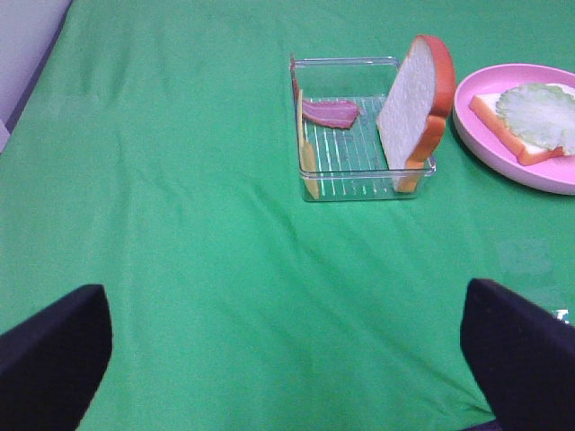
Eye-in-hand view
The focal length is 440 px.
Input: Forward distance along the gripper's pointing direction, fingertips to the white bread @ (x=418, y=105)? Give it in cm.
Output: 31.5 centimetres
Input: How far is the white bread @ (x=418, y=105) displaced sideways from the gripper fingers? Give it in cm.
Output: right 12.8 centimetres
